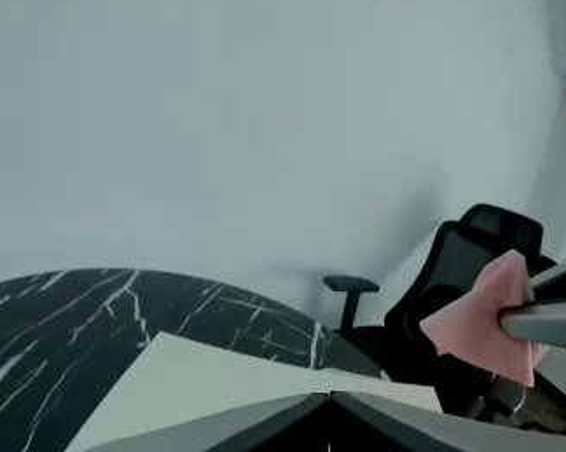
**is the board near (208, 379) behind the cloth near (488, 320) depth-wise
(yes/no)**
yes

**Tell me the distance between the cloth near (488, 320) and the spot at (430, 105). Give it in inches. Leave out the unit.**
37.2

**Between the board near (208, 379) and the spot at (165, 231), what's the distance (inches)? Leave out the unit.**
23.6

**How far from the camera would you say the spot at (278, 222) is (inches)? Leave out the unit.**
33.0

**Could you check if the spot at (243, 96) is closer to the camera than 14 inches? (yes/no)**
no

**quick q: the spot at (430, 105) under 70 inches from the cam? (yes/no)**
yes

**Estimate depth: the spot at (559, 178). Give it in inches. Leave out the unit.**
46.7

**For this image, is the spot at (165, 231) less than 10 inches away from the camera? (yes/no)**
no

